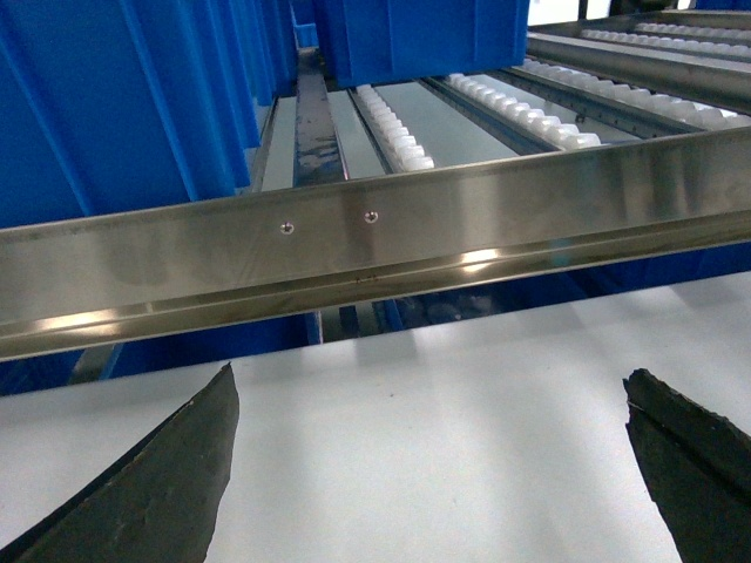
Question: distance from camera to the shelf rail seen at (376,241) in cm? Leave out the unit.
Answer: 32.4

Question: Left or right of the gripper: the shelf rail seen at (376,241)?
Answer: left

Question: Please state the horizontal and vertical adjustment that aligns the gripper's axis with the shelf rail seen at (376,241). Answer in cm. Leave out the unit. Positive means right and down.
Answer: [-1.3, 6.6]

